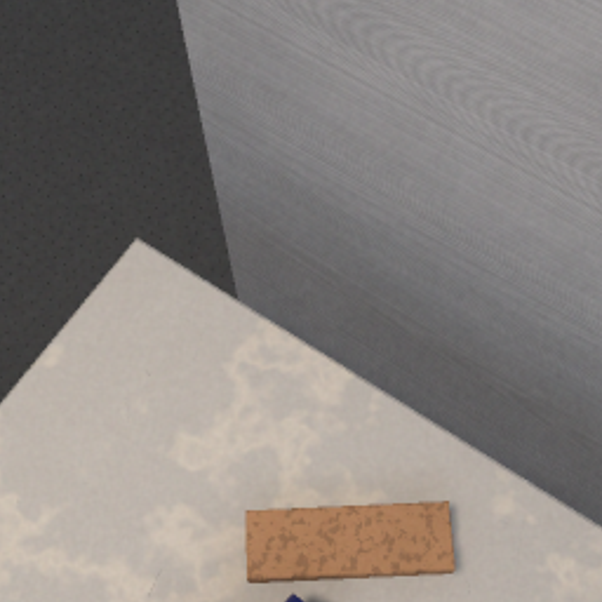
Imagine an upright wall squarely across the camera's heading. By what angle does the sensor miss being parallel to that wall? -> ~66°
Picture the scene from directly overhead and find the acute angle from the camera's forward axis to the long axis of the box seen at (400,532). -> ~89°
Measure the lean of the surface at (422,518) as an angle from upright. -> ~90°
